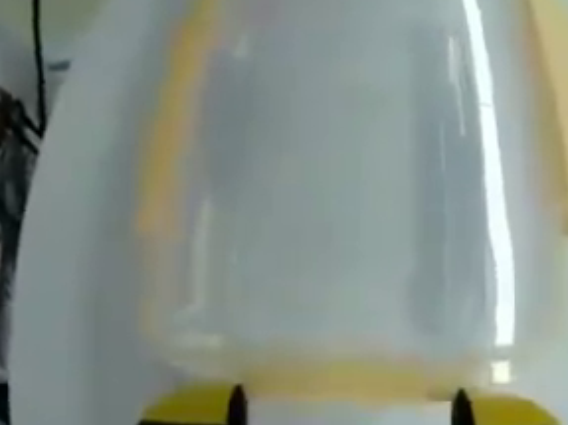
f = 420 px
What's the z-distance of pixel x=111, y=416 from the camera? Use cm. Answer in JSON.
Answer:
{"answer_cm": 18.7}
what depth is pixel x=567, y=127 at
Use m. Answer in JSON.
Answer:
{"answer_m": 0.190}
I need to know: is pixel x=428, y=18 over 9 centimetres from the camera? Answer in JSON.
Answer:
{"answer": true}
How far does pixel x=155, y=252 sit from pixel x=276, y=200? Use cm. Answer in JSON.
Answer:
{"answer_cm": 6.8}
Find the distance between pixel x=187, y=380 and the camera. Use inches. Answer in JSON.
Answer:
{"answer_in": 7.3}
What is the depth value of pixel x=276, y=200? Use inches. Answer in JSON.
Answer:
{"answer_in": 8.1}
